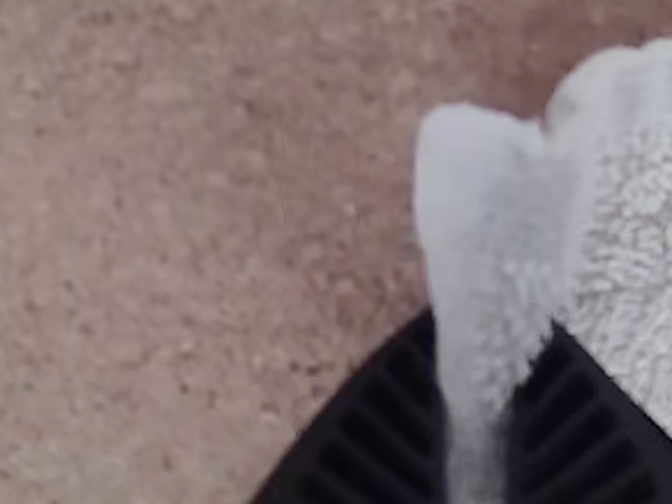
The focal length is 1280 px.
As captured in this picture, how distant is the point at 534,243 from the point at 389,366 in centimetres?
1.8

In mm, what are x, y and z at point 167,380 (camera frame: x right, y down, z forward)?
(-17, 13, 125)

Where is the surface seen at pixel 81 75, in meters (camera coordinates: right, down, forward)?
(-0.024, -0.017, 0.118)

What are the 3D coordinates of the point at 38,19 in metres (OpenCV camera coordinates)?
(-0.029, -0.022, 0.117)

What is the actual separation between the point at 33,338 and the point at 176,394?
0.02m

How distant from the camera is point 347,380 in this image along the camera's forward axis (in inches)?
4.77

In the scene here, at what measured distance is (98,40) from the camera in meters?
0.12

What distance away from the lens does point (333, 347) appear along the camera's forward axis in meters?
0.12

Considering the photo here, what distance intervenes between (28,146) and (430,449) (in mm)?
48

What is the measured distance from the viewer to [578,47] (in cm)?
11.6

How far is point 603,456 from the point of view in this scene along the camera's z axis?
0.374 ft

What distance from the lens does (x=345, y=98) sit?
118mm

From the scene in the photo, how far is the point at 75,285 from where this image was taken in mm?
123

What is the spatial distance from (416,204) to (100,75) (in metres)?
0.03

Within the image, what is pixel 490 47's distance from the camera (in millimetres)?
117

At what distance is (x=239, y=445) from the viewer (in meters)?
0.13

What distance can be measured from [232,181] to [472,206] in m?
0.02

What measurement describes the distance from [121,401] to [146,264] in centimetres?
1.5
